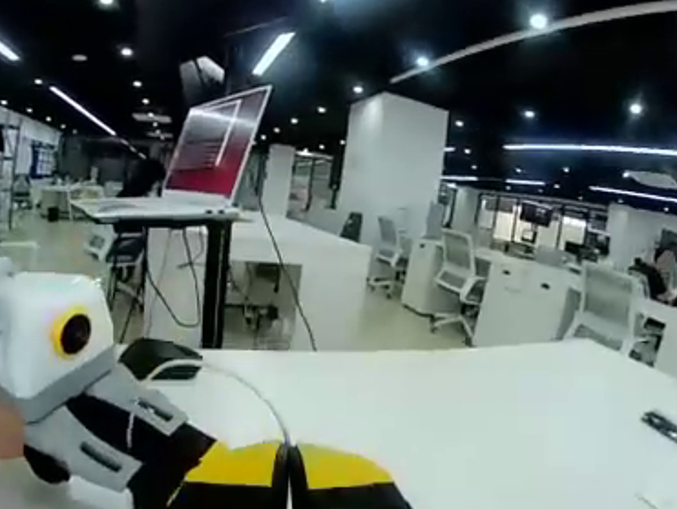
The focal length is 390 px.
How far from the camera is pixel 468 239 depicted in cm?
319.2

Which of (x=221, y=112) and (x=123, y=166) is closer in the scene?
(x=221, y=112)

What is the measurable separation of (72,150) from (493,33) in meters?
5.848

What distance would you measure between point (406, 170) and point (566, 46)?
2.644 metres

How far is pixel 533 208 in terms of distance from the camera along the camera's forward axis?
4.955 m

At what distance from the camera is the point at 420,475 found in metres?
0.307

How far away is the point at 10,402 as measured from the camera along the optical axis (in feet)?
0.429

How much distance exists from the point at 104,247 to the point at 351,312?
6.111ft

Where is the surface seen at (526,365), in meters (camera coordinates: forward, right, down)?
(0.650, 0.364, 0.203)

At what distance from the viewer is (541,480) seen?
30.2 centimetres

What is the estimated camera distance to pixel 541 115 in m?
4.398

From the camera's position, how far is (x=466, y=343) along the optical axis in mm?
2998

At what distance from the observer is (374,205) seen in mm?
4809

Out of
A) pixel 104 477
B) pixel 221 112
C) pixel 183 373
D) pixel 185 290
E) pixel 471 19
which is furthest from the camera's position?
pixel 471 19

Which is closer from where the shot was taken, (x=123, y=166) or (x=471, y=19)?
(x=471, y=19)

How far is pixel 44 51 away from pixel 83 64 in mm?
674

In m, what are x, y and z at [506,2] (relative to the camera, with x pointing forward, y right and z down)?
(2.482, 1.465, -2.092)

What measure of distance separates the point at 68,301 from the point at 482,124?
5.921 m

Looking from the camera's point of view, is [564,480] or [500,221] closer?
[564,480]

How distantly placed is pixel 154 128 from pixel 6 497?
565.2cm

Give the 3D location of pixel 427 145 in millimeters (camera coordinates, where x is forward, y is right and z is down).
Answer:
(4971, 1227, -1476)

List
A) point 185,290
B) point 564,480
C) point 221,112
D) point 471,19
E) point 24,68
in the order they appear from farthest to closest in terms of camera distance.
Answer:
1. point 24,68
2. point 471,19
3. point 185,290
4. point 221,112
5. point 564,480

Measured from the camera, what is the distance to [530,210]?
4972 mm
